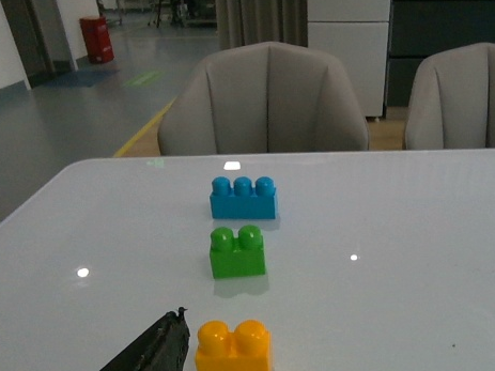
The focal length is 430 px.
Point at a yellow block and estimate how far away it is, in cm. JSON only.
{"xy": [234, 354], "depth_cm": 36.6}
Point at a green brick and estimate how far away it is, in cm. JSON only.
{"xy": [236, 251], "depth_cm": 49.9}
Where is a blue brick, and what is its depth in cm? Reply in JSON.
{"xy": [243, 197], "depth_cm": 62.1}
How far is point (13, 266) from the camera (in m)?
0.56
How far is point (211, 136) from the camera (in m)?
1.04
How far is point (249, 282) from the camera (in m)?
0.51
